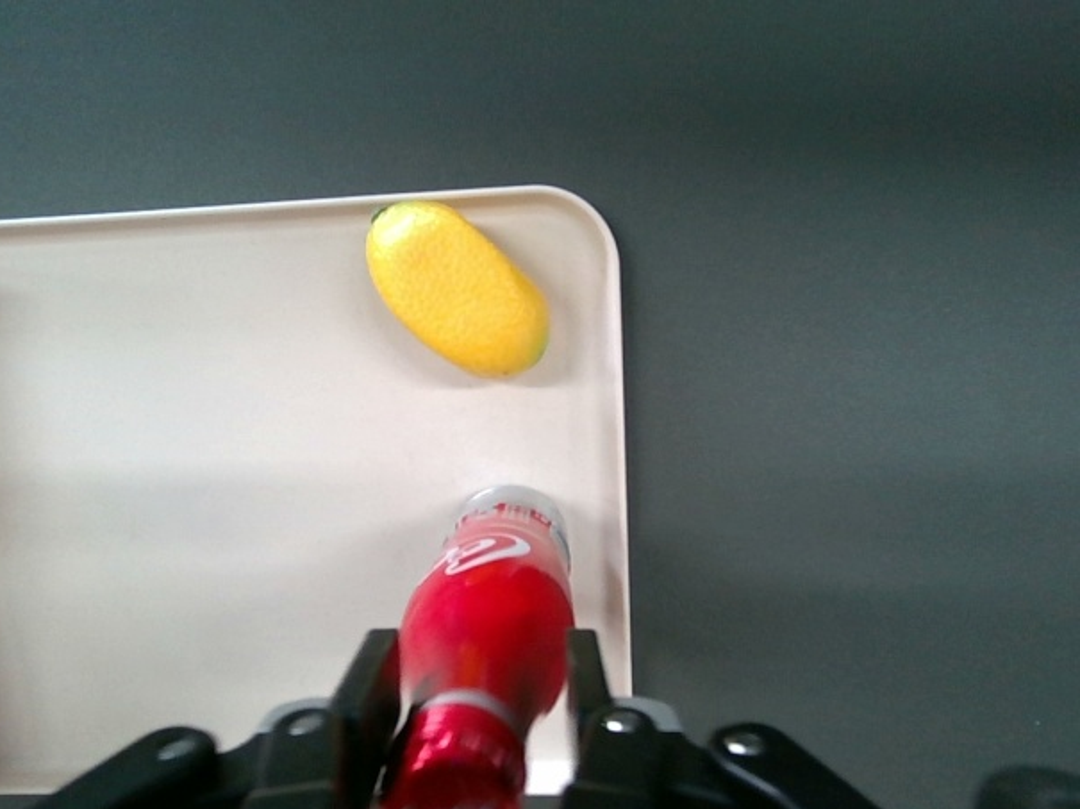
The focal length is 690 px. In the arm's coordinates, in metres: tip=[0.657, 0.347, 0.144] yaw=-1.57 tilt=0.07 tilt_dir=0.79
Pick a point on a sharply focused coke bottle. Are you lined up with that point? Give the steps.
Sharply focused coke bottle: pixel (486, 624)
Spot straight below the gripper: (473, 665)
Gap right in the image: about 0.003 m
Gap up in the image: about 0.008 m
Image right, in the arm's axes = (cos(yaw), sin(yaw)) = (cos(-1.57), sin(-1.57)) = (0.001, -1.000)
Image up, in the arm's axes = (-sin(yaw), cos(yaw)) = (1.000, 0.001)
Move = gap right * image right + gap up * image up = 0.003 * (0.001, -1.000) + 0.008 * (1.000, 0.001) = (0.008, -0.003) m
Goal = tip + move = (0.657, 0.347) + (0.008, -0.003) = (0.665, 0.344) m
Distance to move = sqrt(0.008^2 + (-0.003)^2) = 0.009 m
Lined up (within 0.02 m)? 0.009 < 0.02, so yes
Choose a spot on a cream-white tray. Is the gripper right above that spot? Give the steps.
Cream-white tray: pixel (209, 463)
Spot straight below the gripper: (473, 665)
Gap right in the image: about -0.141 m
Gap up in the image: about 0.027 m
Image right, in the arm's axes = (cos(yaw), sin(yaw)) = (cos(-1.57), sin(-1.57)) = (0.001, -1.000)
Image up, in the arm's axes = (-sin(yaw), cos(yaw)) = (1.000, 0.001)
Move = gap right * image right + gap up * image up = -0.141 * (0.001, -1.000) + 0.027 * (1.000, 0.001) = (0.027, 0.141) m
Goal = tip + move = (0.657, 0.347) + (0.027, 0.141) = (0.684, 0.488) m
Distance to move = sqrt(0.027^2 + 0.141^2) = 0.144 m
Lined up (within 0.02 m)? 0.144 >= 0.02, so no
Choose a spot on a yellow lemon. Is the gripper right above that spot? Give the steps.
Yellow lemon: pixel (456, 290)
Spot straight below the gripper: (473, 665)
Gap right in the image: about -0.018 m
Gap up in the image: about 0.098 m
Image right, in the arm's axes = (cos(yaw), sin(yaw)) = (cos(-1.57), sin(-1.57)) = (0.001, -1.000)
Image up, in the arm's axes = (-sin(yaw), cos(yaw)) = (1.000, 0.001)
Move = gap right * image right + gap up * image up = -0.018 * (0.001, -1.000) + 0.098 * (1.000, 0.001) = (0.098, 0.018) m
Goal = tip + move = (0.657, 0.347) + (0.098, 0.018) = (0.755, 0.365) m
Distance to move = sqrt(0.098^2 + 0.018^2) = 0.100 m
Lined up (within 0.02 m)? 0.100 >= 0.02, so no
